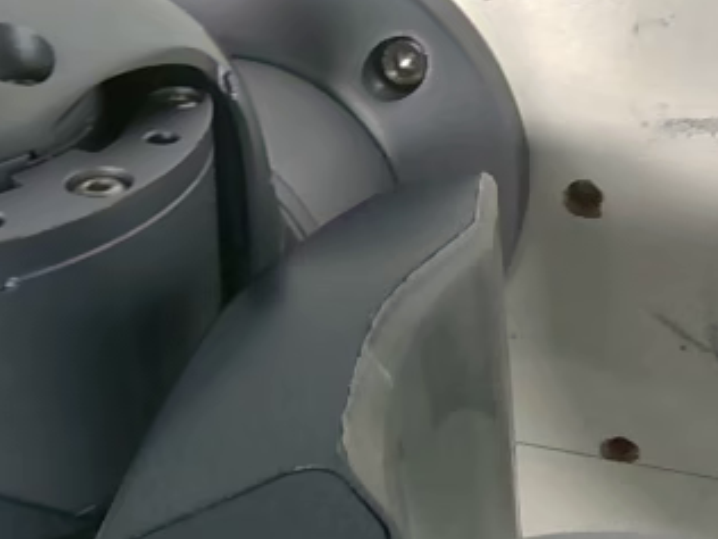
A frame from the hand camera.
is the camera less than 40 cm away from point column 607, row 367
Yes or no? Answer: Yes
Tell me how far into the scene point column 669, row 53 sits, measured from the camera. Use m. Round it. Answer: 0.17 m
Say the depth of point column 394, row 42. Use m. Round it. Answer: 0.17 m
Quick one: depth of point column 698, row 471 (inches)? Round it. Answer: 8 in
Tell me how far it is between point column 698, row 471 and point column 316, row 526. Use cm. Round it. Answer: 17 cm
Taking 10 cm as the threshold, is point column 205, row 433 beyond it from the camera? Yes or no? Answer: No
